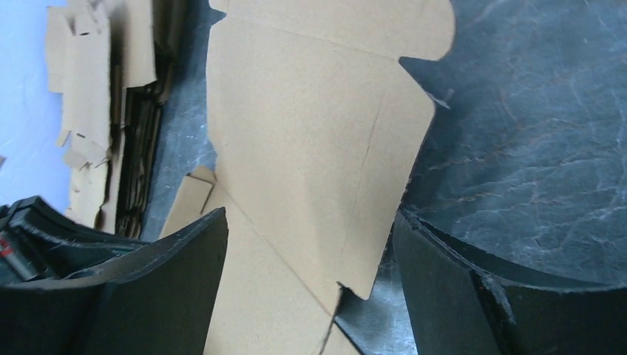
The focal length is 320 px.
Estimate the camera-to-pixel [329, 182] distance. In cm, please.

20.0 centimetres

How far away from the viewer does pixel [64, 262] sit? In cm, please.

27.7 centimetres

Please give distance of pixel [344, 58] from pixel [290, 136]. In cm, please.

6.8 centimetres

